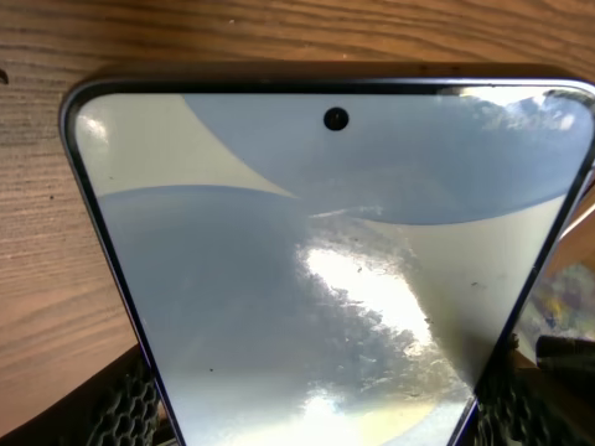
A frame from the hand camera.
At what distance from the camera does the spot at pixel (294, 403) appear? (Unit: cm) Roughly 9.8 centimeters.
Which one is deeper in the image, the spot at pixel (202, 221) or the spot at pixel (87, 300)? The spot at pixel (87, 300).
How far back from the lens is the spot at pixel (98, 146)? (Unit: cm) Roughly 5.9 centimeters.
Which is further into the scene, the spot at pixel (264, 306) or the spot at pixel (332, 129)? The spot at pixel (264, 306).
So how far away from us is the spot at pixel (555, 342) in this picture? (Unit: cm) Roughly 30.1 centimeters.
